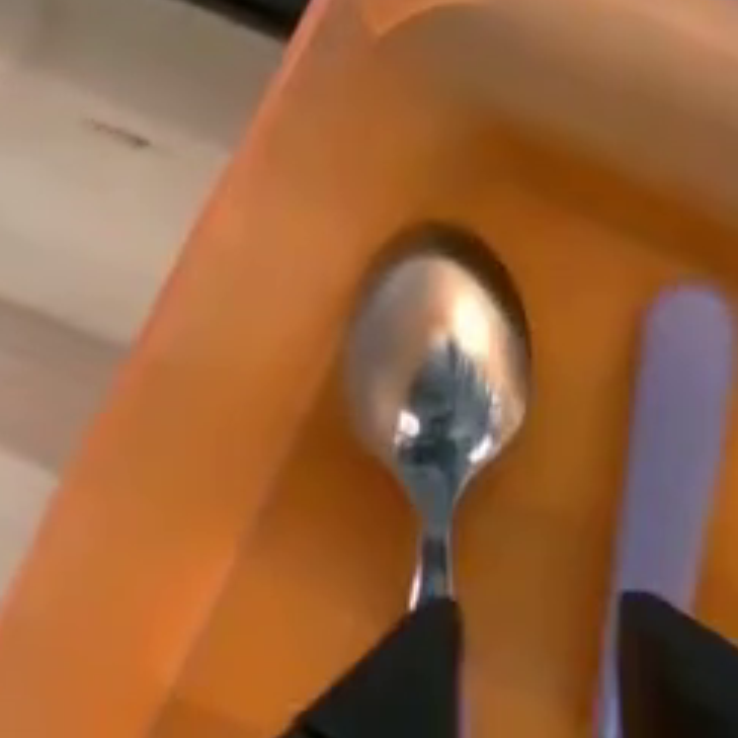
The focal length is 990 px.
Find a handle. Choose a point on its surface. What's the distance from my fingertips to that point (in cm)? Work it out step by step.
Where the fingertips would meet: pixel (541, 634), depth ≈ 10.9 cm
Handle: pixel (687, 362), depth ≈ 18.0 cm
Forward = object depth - fingertip depth = 18.0 - 10.9 = 7.1 cm
Right of the fingertips ≈ 3.4 cm
Down from the fingertips ≈ -3.8 cm
Total distance = √(forward² + right² + down²) = √(7.1² + 3.4² + (-3.8)²) = 8.7 cm
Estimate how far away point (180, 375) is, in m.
0.143
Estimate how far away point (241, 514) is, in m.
0.183
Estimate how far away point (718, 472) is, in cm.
18.1
